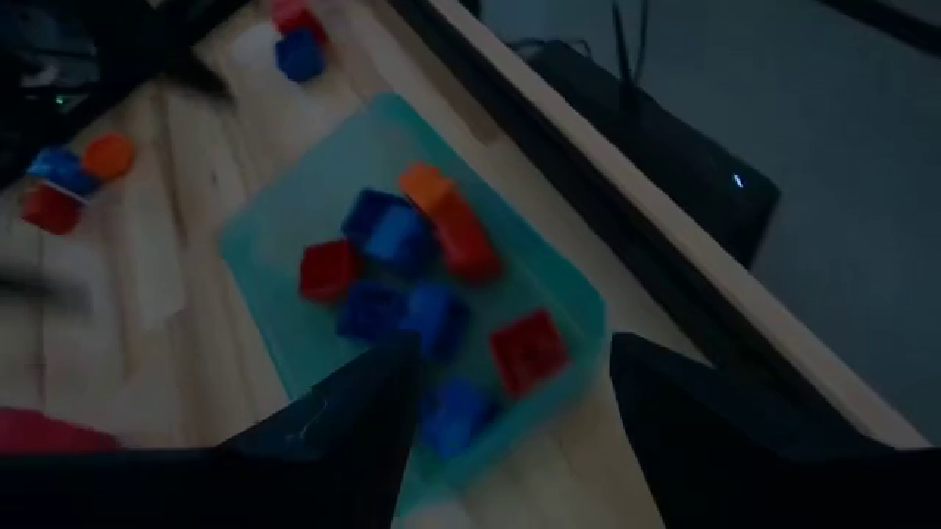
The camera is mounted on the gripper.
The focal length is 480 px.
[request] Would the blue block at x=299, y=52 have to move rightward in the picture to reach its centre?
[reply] yes
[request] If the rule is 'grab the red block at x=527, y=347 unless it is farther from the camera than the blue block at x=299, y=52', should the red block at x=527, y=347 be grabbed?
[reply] yes
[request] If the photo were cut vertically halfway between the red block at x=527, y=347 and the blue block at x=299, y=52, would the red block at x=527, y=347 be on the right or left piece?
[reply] right
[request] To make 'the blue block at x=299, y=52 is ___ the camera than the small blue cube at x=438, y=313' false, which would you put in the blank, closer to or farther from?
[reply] closer to
